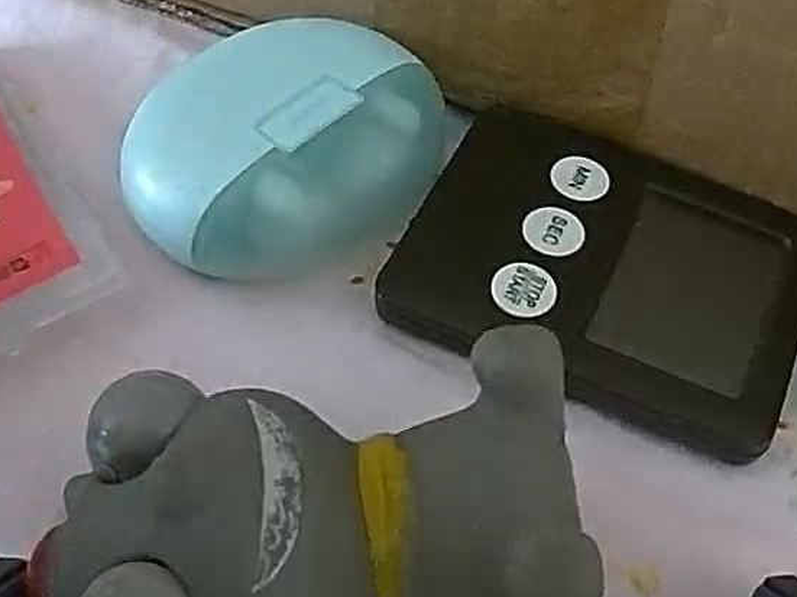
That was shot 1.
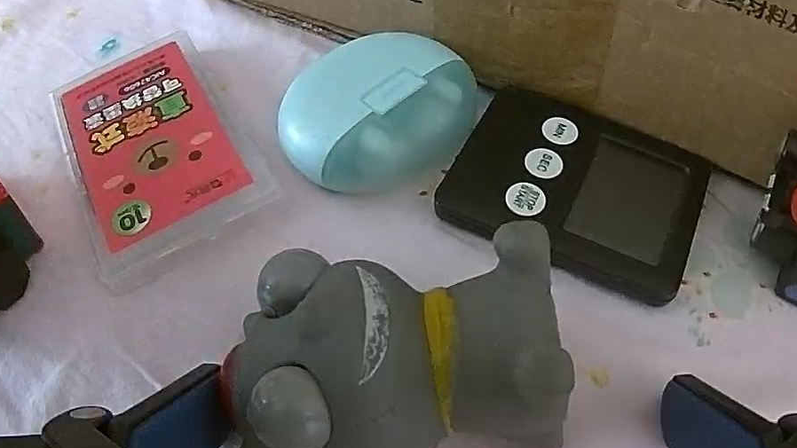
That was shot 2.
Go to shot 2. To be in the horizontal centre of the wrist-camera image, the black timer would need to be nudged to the left.
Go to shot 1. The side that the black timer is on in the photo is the right.
